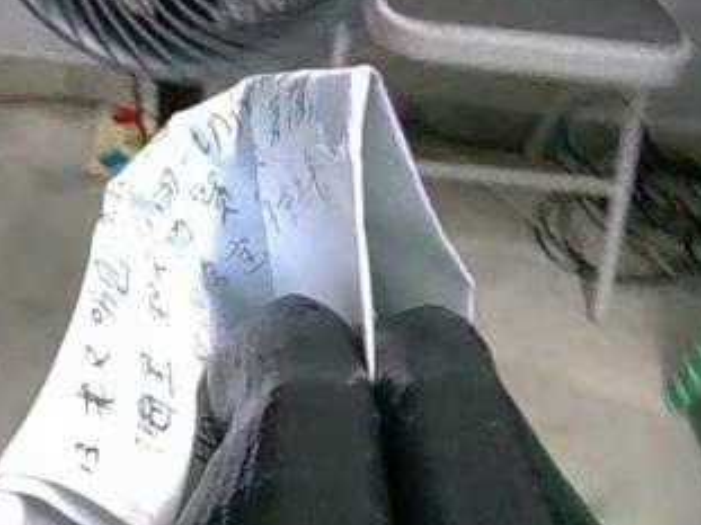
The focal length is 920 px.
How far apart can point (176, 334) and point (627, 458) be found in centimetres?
106.0

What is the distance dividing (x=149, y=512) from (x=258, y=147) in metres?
0.048

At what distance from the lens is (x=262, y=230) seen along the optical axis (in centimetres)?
12.1

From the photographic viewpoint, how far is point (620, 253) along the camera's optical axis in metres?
1.373

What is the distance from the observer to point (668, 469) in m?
1.086

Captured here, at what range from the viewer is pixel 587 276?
4.352ft

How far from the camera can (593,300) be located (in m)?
1.263

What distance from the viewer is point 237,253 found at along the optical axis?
12.1cm

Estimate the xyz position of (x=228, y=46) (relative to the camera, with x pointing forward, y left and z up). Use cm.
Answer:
(54.0, 7.2, 12.6)

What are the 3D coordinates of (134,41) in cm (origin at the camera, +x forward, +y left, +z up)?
(53.8, 12.8, 12.9)

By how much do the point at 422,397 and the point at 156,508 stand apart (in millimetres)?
34

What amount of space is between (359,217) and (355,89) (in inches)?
0.56

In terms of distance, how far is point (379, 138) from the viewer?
114 mm

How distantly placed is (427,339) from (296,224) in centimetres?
2.9

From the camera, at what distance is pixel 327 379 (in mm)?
81

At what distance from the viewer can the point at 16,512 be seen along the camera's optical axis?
8.4 cm

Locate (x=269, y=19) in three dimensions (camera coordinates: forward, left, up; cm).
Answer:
(53.4, 4.8, 13.9)
